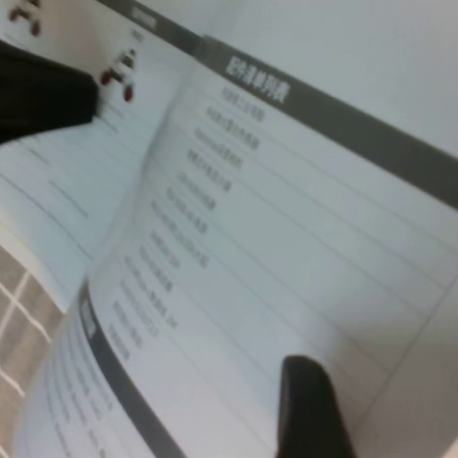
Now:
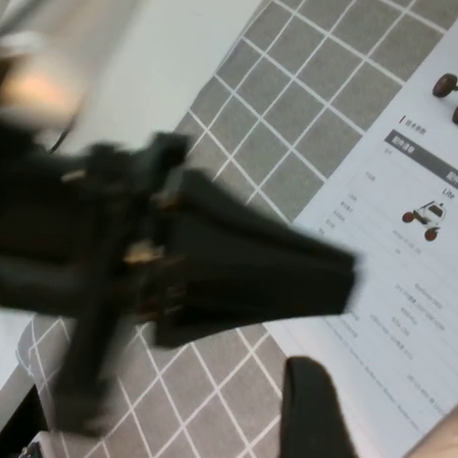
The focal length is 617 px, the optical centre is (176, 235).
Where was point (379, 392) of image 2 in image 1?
[21, 203]
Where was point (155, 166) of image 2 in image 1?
moved
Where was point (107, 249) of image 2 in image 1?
moved
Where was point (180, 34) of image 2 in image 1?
out of view
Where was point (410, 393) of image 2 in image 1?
[43, 194]
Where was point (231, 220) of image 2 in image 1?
moved
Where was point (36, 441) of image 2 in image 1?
out of view
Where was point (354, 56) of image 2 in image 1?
out of view
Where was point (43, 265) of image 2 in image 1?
moved
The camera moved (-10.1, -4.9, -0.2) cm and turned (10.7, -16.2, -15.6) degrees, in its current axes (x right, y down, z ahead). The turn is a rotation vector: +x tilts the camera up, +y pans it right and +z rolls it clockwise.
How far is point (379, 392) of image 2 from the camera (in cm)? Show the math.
Match in image 1: (21, 203)
Lens distortion: small
Without the rotation = (21, 203) rotated by (-10.7, 16.2, 15.6) degrees = (195, 301)
Shift in x = 195 - 379 = -184 px
Pixels from centre = 195 - 176 = 19 px
Depth = (focal length * move right - pixels from centre * move ahead) / shift = (617 * (-10.1) - 19 * (-0.2)) / (-184) = (-6231.7 - (-3.8)) / (-184) = -6227.9 / (-184) = 33.8 cm
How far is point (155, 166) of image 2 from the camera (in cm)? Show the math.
Match in image 1: it moved, so can't triangulate
Estimated depth: about 21.4 cm
